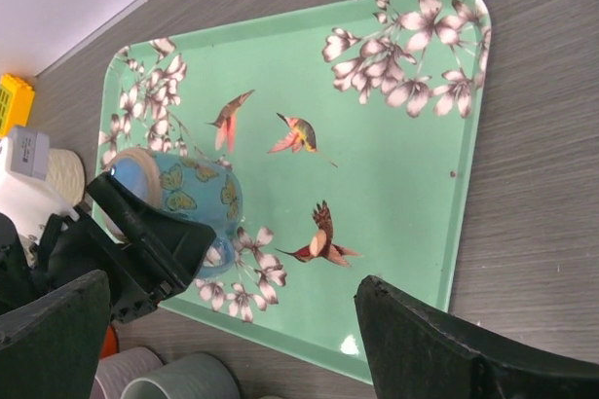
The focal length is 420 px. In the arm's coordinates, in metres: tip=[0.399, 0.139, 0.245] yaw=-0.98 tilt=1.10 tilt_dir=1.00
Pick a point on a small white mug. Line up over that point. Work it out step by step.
Small white mug: pixel (129, 364)
Going straight down, the gripper lands at: (416, 276)
Offset right in the picture: about -0.306 m
Offset up in the picture: about -0.101 m
Picture right, in the arm's axes = (cos(yaw), sin(yaw)) = (cos(-0.98), sin(-0.98)) = (0.557, -0.830)
Picture up, in the arm's axes = (-sin(yaw), cos(yaw)) = (0.830, 0.557)
Move = offset right * picture right + offset up * picture up = -0.306 * (0.557, -0.830) + (-0.101) * (0.830, 0.557) = (-0.254, 0.198) m
New position = tip + move = (0.399, 0.139) + (-0.254, 0.198) = (0.145, 0.337) m
Distance to move = sqrt((-0.254)^2 + 0.198^2) = 0.322 m
Lined up before the move (within 0.02 m)? 0.322 >= 0.02, so no
